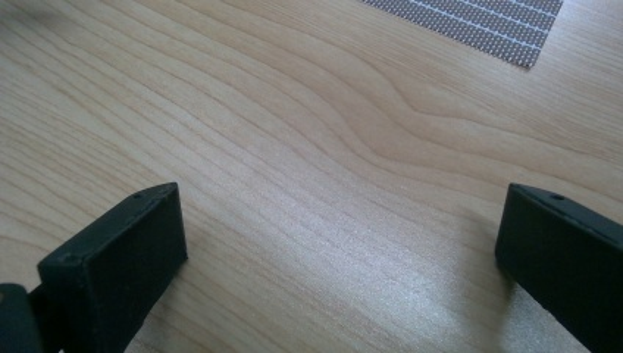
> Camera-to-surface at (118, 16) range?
14.3 centimeters
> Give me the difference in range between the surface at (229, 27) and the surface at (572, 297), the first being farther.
7.5 centimeters
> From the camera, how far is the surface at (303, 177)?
10.7 centimeters
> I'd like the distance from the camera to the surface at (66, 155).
11.1 centimeters
